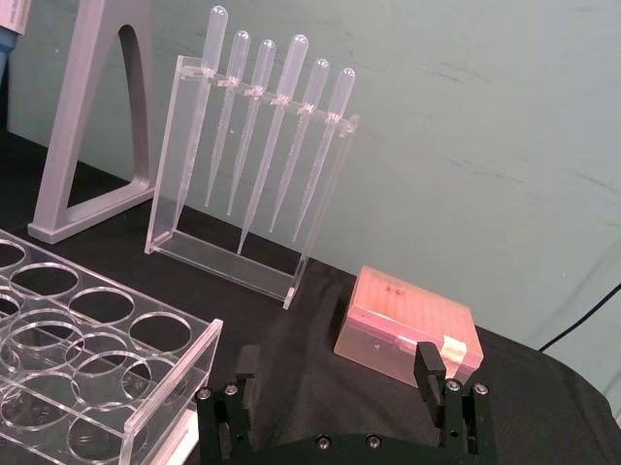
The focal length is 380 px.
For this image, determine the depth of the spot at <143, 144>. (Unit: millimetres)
Around 440 mm
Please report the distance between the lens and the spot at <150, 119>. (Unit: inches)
Around 16.7 in
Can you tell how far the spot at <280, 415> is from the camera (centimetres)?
Around 27.0 cm
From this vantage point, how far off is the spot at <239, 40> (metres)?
Around 0.310 m
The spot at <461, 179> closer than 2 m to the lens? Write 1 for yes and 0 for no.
1
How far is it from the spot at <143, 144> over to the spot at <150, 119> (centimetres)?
Around 3.3 cm
